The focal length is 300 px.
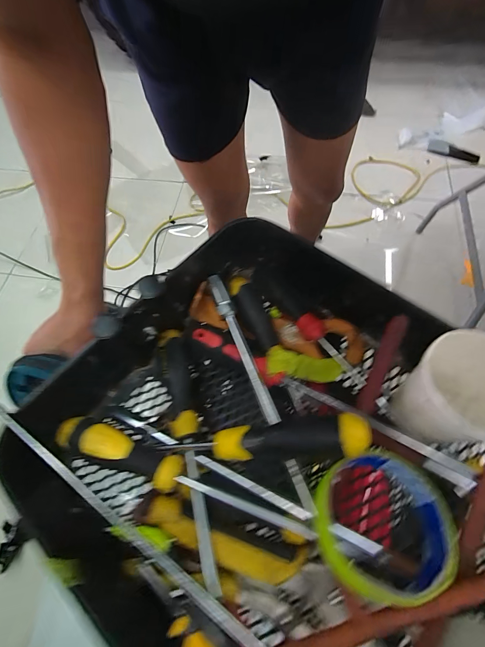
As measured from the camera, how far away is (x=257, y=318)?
1.011ft

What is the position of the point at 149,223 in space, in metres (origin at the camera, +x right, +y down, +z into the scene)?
(-0.398, -0.427, 1.275)

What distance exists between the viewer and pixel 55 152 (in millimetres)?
298

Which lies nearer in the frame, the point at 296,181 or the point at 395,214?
the point at 296,181

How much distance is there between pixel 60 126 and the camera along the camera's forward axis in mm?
287

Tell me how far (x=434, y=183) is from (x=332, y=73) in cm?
109.6

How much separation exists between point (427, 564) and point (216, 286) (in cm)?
26.7

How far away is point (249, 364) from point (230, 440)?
7.0cm

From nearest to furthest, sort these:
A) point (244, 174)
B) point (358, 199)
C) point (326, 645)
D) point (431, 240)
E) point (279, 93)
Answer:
point (326, 645)
point (279, 93)
point (244, 174)
point (431, 240)
point (358, 199)

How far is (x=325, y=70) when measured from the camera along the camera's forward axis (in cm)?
50.0

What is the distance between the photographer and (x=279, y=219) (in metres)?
1.325

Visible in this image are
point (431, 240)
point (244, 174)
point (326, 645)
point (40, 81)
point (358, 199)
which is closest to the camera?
point (326, 645)

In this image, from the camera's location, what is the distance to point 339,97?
1.679 ft

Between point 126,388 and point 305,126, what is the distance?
21.28 inches

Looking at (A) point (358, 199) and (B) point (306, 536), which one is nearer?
(B) point (306, 536)

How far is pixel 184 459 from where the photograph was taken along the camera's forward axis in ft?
0.844

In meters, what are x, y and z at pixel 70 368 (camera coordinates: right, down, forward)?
(-0.140, 0.037, 0.243)

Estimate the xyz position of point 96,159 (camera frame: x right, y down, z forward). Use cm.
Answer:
(-15.7, -17.6, 32.2)

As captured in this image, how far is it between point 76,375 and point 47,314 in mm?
1354

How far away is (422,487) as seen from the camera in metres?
0.211

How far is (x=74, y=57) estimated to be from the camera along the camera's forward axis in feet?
0.894

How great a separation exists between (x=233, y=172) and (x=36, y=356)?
49.6 cm
